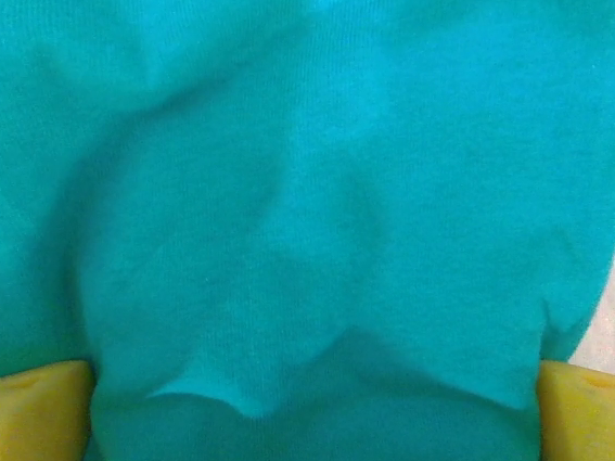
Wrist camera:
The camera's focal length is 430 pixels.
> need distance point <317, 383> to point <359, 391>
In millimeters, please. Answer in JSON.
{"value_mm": 10}
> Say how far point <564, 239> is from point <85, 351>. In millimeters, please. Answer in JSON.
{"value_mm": 112}
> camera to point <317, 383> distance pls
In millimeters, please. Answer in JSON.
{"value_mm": 96}
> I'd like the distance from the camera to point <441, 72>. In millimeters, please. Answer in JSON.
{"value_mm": 95}
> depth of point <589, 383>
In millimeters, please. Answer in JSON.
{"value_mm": 79}
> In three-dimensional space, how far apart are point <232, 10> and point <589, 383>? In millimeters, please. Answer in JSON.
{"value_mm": 102}
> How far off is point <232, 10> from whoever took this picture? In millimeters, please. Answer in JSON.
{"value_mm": 88}
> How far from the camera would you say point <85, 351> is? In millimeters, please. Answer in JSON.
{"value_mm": 96}
